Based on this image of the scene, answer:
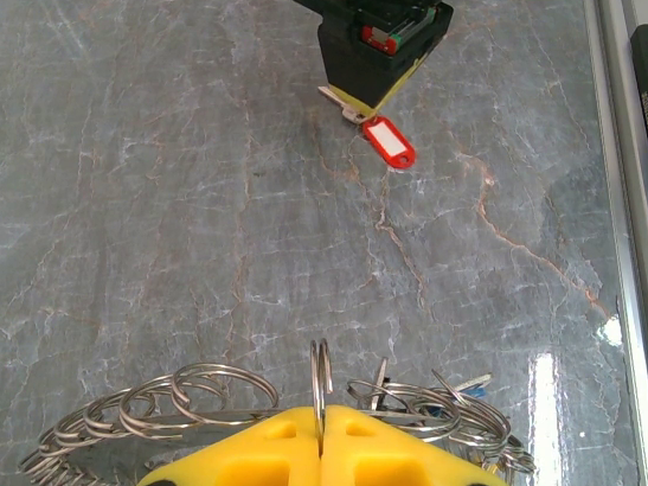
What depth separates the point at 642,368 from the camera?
0.25m

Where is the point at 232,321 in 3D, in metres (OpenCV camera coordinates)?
(-0.052, 0.045, 0.264)

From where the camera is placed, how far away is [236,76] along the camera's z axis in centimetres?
37.6

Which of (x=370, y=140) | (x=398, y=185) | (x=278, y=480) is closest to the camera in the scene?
(x=278, y=480)

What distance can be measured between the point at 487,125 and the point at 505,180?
0.05m

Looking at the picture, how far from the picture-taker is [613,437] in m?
0.23

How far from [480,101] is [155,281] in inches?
10.47

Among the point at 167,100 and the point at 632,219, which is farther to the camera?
the point at 167,100

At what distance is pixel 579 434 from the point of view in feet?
0.75

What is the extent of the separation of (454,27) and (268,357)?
1.053ft

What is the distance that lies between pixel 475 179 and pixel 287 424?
0.880 feet

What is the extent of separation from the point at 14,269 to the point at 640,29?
1.635 feet

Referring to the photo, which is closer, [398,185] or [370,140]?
[398,185]

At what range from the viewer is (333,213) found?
0.30 m

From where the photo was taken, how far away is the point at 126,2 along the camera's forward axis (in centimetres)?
43.4

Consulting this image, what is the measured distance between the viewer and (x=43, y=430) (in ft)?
0.76

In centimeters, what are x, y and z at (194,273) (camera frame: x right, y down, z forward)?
(-7.9, 1.8, 28.1)

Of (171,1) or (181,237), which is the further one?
(171,1)

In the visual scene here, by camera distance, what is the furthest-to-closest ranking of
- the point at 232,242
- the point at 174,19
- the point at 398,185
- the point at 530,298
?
1. the point at 174,19
2. the point at 398,185
3. the point at 232,242
4. the point at 530,298

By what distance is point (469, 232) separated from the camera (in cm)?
29.3

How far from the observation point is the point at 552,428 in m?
0.23

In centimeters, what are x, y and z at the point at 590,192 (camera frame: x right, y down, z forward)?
(17.4, -3.3, 30.8)

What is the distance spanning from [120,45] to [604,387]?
17.11 inches
